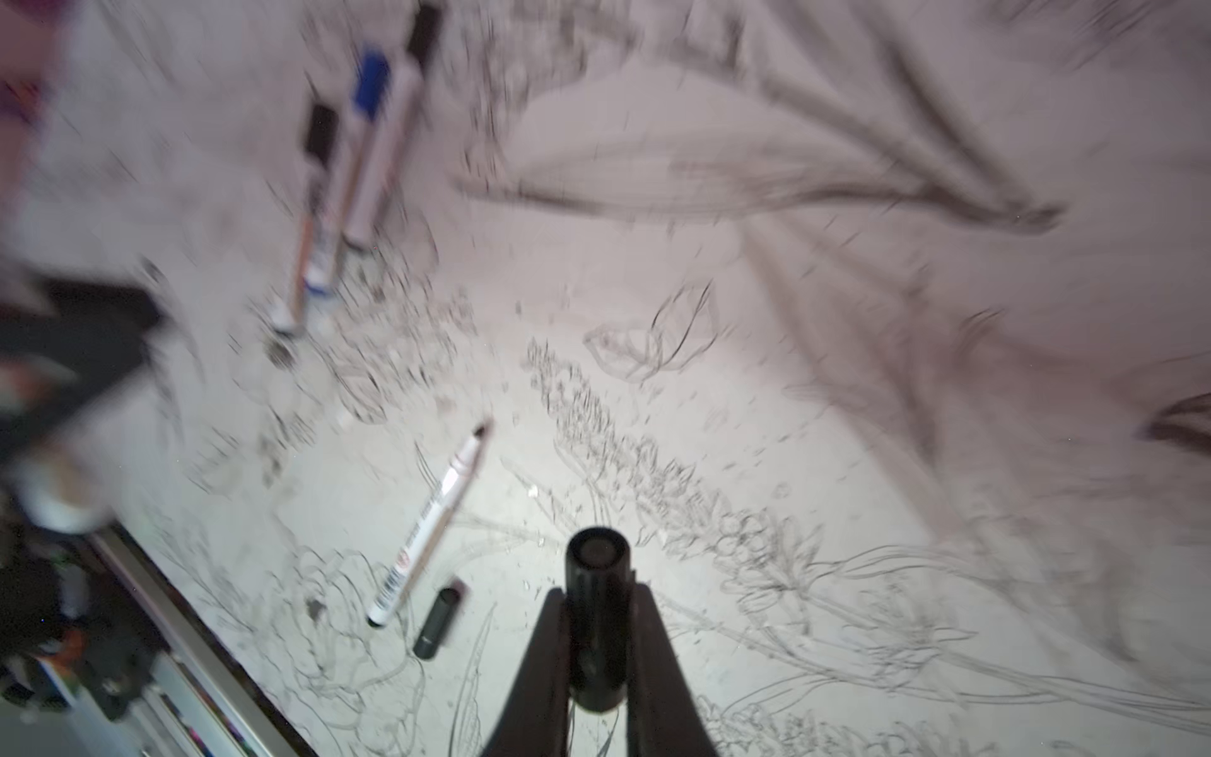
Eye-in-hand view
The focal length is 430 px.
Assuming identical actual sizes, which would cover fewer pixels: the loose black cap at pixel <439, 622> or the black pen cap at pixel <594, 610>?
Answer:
the loose black cap
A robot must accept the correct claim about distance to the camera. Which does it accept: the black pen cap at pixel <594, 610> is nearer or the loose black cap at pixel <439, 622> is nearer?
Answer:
the black pen cap is nearer
